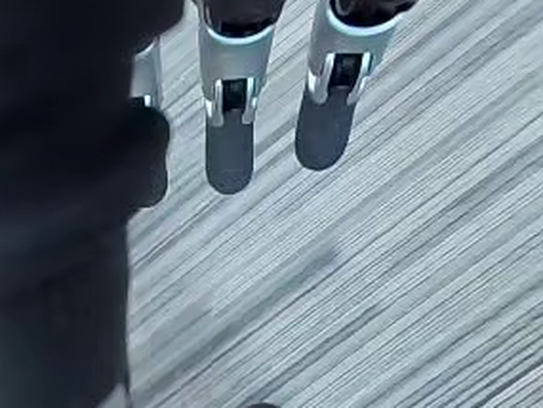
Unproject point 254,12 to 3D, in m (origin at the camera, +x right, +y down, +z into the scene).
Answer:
(-0.005, -0.041, 0.141)

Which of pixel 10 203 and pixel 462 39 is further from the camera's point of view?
pixel 462 39

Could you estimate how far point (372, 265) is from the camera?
593mm

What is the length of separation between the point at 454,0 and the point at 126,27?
660mm

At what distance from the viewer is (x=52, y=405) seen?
56 mm

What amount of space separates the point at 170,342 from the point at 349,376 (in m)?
0.17

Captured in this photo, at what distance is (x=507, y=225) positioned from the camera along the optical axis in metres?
0.61

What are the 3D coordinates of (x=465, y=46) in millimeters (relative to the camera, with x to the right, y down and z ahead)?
(177, -144, 654)

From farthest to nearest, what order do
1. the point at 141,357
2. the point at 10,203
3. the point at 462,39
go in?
the point at 462,39, the point at 141,357, the point at 10,203

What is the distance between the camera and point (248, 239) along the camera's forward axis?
0.60m

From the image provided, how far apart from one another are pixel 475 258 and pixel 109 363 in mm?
574

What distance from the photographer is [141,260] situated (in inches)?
23.21

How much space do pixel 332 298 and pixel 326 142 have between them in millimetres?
410

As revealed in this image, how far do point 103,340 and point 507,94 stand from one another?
63.5cm

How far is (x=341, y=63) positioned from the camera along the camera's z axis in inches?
6.38

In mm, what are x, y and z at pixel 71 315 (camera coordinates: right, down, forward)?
(-20, 11, 56)

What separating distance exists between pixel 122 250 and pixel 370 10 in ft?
0.32

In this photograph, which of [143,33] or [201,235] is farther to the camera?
[201,235]

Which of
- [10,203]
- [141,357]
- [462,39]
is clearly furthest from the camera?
[462,39]

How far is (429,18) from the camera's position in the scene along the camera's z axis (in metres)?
0.66

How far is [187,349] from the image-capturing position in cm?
56.5

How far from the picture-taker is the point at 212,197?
60.9 cm

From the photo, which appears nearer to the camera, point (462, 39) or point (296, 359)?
point (296, 359)
